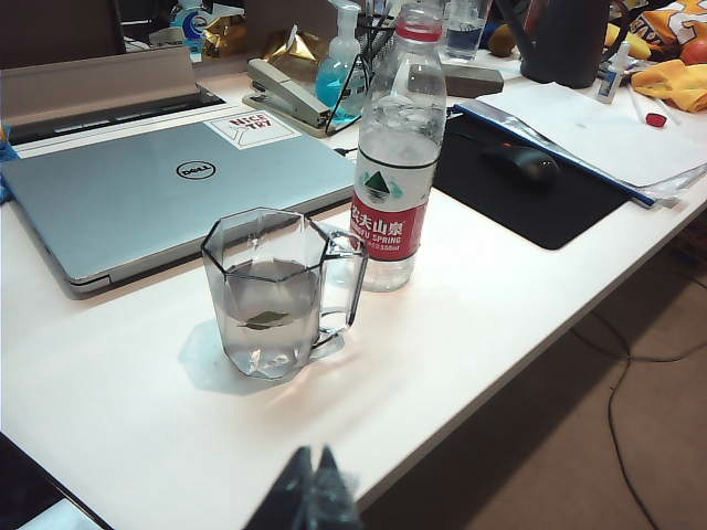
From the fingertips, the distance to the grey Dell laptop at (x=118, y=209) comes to forty-four centimetres.
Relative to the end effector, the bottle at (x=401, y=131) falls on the right.
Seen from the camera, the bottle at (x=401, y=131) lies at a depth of thirty-six centimetres.
